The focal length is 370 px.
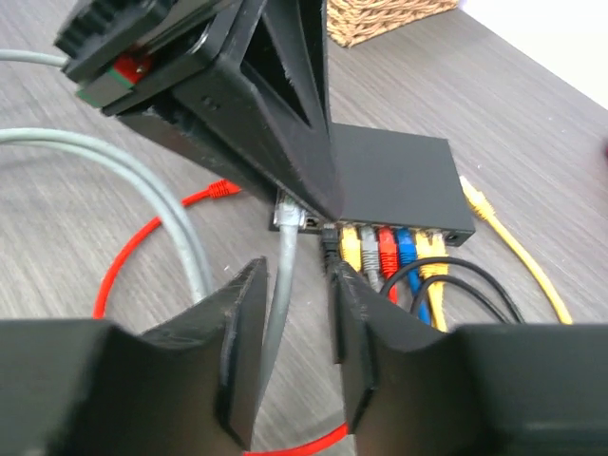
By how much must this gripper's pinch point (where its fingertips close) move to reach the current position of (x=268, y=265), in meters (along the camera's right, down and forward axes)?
(-0.023, 0.009, 0.112)

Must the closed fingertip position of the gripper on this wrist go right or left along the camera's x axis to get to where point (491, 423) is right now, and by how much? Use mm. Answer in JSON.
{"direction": "right", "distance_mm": 18}

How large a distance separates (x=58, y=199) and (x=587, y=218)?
0.456m

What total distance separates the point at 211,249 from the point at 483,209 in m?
0.227

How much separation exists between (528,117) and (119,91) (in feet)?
1.519

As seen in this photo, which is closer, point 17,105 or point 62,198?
point 62,198

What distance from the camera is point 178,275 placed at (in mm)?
245

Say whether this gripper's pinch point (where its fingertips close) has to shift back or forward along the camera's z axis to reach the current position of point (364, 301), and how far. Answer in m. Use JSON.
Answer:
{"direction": "back", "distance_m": 0.049}

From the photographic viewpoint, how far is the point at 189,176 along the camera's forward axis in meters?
0.289

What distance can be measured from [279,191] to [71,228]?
179 mm

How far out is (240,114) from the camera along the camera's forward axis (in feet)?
0.326

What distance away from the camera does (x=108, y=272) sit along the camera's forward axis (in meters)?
0.229

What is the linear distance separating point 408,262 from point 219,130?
19.4 centimetres

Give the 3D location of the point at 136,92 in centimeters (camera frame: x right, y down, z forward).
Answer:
(-4.7, -3.7, 10.2)

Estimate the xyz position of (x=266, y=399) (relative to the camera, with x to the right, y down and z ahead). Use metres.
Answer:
(-0.023, 0.100, 0.215)

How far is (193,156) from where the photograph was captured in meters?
0.130

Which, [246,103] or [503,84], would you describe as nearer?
[246,103]

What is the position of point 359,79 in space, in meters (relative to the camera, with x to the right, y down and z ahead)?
(0.059, -0.162, 0.406)

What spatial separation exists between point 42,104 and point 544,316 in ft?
1.422

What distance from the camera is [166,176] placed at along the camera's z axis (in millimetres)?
285

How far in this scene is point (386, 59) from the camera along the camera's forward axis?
43.8cm

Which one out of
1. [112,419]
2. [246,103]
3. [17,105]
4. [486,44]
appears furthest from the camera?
[486,44]

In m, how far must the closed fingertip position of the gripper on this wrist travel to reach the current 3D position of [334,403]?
0.114

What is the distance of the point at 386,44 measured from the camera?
45.7 centimetres

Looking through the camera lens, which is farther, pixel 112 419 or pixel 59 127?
pixel 59 127

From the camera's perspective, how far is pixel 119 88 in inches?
4.03

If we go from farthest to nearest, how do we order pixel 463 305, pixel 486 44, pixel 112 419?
1. pixel 486 44
2. pixel 463 305
3. pixel 112 419
